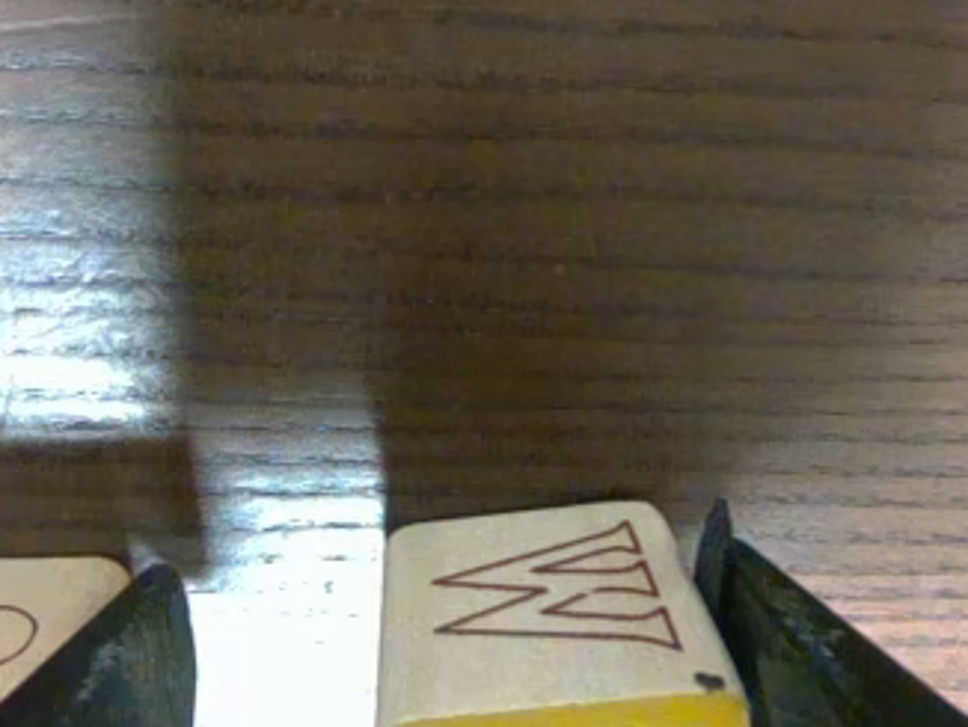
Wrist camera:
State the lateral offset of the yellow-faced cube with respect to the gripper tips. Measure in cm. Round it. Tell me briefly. Close to 1 centimetre right.
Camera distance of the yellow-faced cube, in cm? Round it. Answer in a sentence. I'd say 8 centimetres.
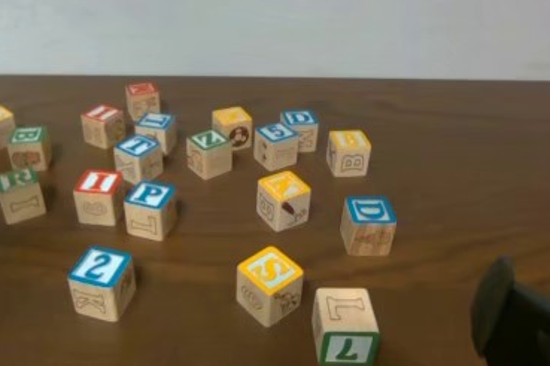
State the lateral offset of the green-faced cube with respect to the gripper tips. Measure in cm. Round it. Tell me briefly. Close to 6 centimetres right.
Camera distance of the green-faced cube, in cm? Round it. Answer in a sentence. I'd say 25 centimetres.
